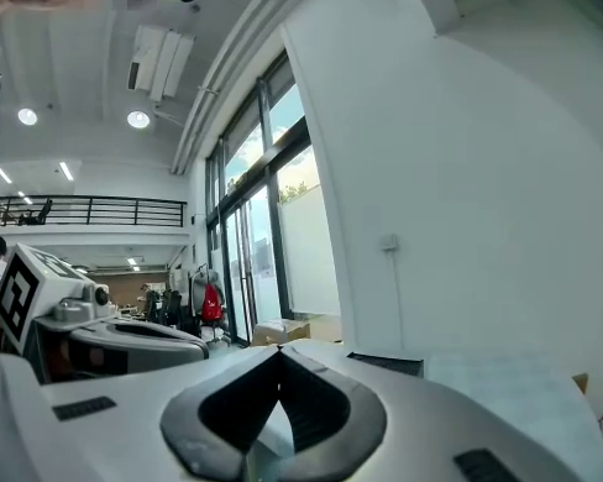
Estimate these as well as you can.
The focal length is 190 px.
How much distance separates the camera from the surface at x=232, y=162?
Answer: 353.4 cm
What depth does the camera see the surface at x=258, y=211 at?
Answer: 261.8 cm
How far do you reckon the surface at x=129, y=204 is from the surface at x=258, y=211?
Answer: 426.9 cm
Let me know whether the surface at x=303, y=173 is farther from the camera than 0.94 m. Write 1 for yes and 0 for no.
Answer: 1
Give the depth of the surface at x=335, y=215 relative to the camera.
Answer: 125.3 cm
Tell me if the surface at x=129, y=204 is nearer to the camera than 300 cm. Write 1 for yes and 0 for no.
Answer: 0
